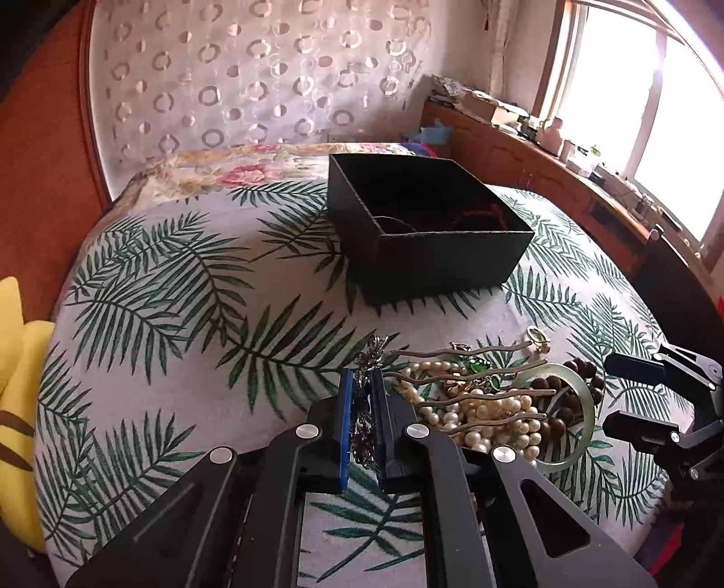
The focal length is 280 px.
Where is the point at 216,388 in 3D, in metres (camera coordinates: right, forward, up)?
(-0.078, 0.131, -0.043)

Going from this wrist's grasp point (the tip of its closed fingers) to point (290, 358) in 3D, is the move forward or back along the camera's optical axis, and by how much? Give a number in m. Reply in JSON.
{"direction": "forward", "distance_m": 0.020}

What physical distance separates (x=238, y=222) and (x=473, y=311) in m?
0.21

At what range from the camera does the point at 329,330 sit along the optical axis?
0.17 meters

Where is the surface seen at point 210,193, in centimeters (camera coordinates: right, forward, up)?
(-16.8, 25.7, 12.7)

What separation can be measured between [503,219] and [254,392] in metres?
0.22

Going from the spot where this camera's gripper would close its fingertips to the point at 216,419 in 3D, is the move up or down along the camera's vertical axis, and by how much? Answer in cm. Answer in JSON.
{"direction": "down", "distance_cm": 2.3}

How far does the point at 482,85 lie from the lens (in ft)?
4.71

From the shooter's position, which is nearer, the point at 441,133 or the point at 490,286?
the point at 490,286

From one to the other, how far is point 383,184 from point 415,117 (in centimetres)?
213.8

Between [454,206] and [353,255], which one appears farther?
[454,206]

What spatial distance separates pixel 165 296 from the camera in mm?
164

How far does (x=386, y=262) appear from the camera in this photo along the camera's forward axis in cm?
15.2

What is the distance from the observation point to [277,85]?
1.34 metres

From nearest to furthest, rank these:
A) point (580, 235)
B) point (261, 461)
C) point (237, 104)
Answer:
1. point (261, 461)
2. point (580, 235)
3. point (237, 104)

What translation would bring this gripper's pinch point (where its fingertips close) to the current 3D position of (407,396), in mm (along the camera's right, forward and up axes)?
(25, 13, -13)

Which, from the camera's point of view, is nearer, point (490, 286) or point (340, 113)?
point (490, 286)

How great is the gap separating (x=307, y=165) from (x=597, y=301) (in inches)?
42.55

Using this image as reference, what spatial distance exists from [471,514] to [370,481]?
3.09 inches

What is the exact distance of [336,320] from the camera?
0.17 meters

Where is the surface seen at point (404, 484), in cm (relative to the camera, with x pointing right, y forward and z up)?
(1.2, 6.5, -4.9)

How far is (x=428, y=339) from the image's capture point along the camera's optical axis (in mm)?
171

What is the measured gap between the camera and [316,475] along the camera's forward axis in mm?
66

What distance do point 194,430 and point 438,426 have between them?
4.95 inches

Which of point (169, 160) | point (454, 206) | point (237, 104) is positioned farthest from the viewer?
point (237, 104)

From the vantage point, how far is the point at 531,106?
127.7cm

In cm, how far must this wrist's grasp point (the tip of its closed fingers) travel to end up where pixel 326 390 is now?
2.3
